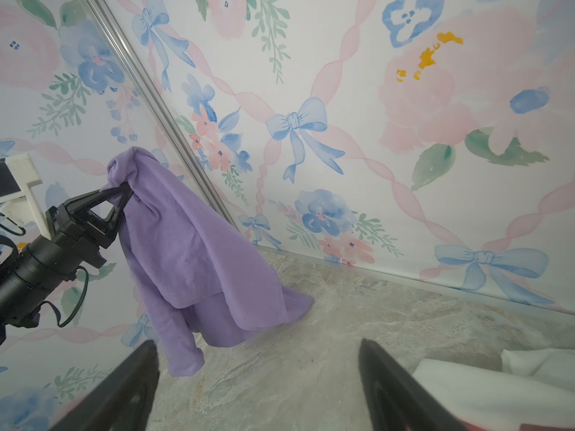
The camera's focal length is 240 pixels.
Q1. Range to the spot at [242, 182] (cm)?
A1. ~69.7 centimeters

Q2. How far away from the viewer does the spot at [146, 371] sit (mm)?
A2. ~76 millimeters

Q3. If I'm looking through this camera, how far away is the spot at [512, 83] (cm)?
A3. ~31.6 centimeters

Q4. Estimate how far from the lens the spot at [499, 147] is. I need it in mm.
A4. ~359 millimeters

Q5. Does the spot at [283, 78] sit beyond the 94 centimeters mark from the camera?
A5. No

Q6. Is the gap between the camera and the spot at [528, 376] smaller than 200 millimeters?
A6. No

